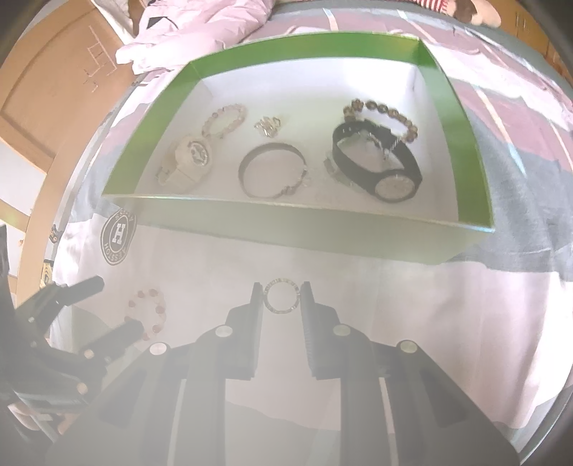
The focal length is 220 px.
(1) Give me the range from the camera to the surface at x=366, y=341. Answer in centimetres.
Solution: 7.2
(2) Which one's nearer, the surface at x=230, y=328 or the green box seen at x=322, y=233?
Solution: surface at x=230, y=328
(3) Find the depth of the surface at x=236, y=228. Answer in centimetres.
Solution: 14.8
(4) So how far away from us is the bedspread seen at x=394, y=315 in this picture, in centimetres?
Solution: 12.7
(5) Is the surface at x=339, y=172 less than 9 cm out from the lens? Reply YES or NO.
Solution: NO
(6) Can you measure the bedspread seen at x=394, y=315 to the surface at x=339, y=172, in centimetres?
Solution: 11.7
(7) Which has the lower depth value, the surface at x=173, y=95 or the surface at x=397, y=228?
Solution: surface at x=397, y=228
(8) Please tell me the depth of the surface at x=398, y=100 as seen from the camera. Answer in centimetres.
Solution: 18.3
